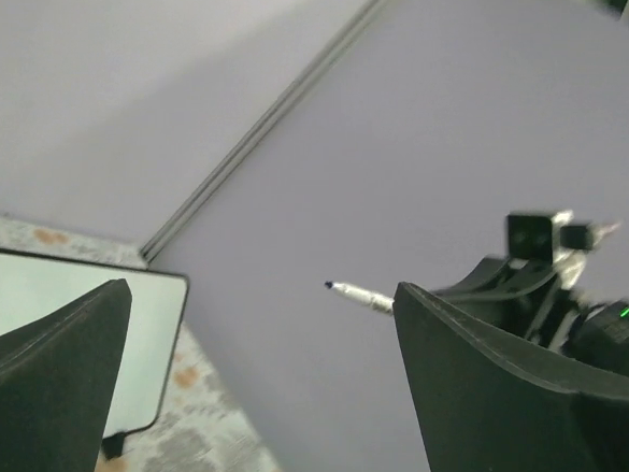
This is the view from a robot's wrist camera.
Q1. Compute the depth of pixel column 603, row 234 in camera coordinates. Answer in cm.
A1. 37.7 cm.

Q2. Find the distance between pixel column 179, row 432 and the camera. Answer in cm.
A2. 68.2 cm.

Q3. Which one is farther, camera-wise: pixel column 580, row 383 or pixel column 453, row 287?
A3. Pixel column 453, row 287.

